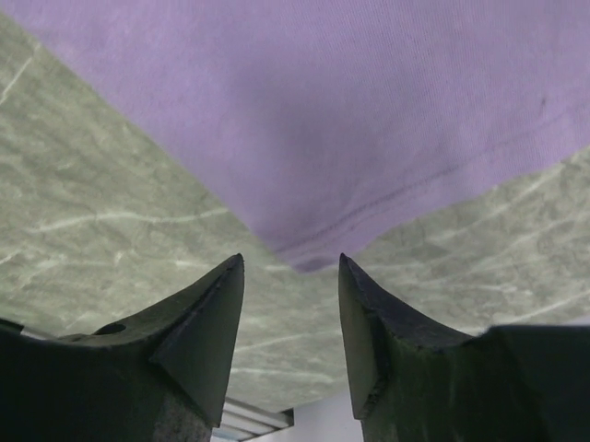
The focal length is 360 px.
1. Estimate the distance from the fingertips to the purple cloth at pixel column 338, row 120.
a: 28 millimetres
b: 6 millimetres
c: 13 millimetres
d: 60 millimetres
d
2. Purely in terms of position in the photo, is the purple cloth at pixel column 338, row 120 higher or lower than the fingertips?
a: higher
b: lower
a
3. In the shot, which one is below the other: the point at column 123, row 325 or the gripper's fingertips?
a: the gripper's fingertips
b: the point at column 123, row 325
b
